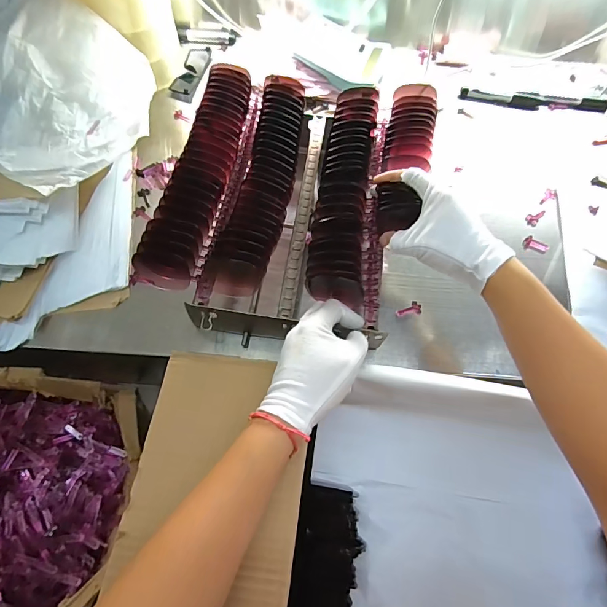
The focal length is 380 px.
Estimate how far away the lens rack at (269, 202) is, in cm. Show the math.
Edges: (130, 261), (363, 288)
Actual size ≈ 27.3 cm
Apparent size = √((363 − 130)² + (288 − 261)²) = 235 px
Distance = focal length × actual size ÷ apparent size = 380 × 27.3 ÷ 235 = 44.1 cm
